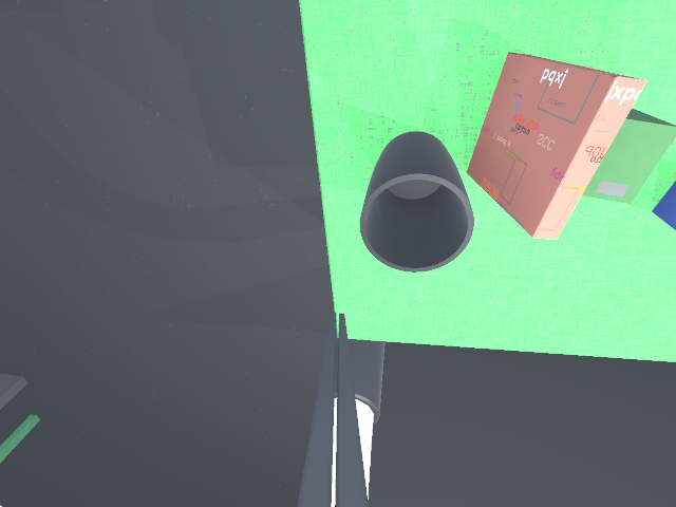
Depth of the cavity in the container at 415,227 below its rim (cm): 10.3
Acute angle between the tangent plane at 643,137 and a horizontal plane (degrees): 0
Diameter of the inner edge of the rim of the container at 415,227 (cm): 6.3
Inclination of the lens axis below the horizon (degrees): 55
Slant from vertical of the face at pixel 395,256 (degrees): 0
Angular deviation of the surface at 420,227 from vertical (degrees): 2
